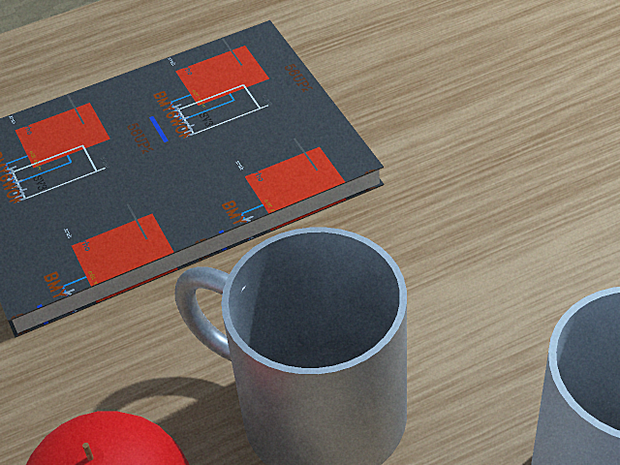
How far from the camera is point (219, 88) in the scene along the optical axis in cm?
71.5

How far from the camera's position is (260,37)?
2.443 feet

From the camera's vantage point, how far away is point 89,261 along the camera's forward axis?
0.632m

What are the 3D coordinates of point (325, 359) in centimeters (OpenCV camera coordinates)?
(0.8, 6.4, 59.5)

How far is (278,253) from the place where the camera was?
54.0 cm

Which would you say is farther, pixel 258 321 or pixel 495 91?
pixel 495 91

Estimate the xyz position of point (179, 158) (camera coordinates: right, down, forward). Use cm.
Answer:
(-7.4, -4.2, 67.9)

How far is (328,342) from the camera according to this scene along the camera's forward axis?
0.598 metres

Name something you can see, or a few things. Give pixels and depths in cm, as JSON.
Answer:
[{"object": "mug", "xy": [311, 325], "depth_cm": 58.7}]

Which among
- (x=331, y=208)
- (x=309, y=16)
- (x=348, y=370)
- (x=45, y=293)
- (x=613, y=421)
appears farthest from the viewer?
(x=309, y=16)

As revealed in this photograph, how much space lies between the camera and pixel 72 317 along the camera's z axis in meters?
0.627

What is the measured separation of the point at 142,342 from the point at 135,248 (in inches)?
2.11

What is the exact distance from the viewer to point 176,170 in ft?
2.205

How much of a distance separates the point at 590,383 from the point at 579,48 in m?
0.280

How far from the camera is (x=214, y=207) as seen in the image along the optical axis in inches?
25.66

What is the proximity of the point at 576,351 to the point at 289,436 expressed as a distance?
0.131 meters

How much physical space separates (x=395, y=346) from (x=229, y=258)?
169mm

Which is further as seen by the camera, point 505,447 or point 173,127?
point 173,127
